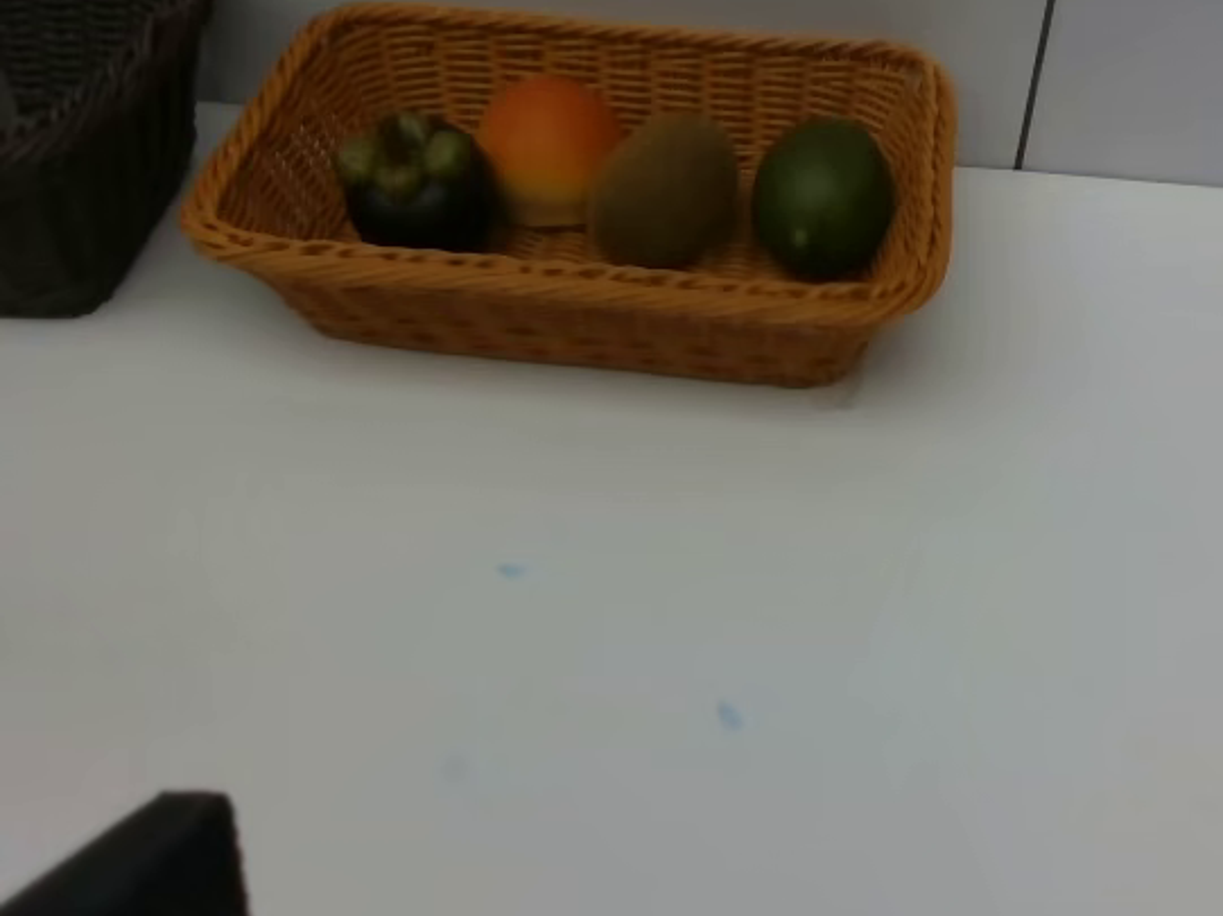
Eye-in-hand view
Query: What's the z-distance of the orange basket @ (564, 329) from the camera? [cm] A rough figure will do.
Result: The camera is 55 centimetres from the orange basket @ (564, 329).
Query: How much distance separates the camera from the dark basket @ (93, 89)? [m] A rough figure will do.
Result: Maybe 0.54 metres.
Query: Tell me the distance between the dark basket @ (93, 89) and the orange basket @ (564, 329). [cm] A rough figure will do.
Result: Just about 20 centimetres.
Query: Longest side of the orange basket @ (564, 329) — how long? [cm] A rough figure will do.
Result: I'd say 30 centimetres.
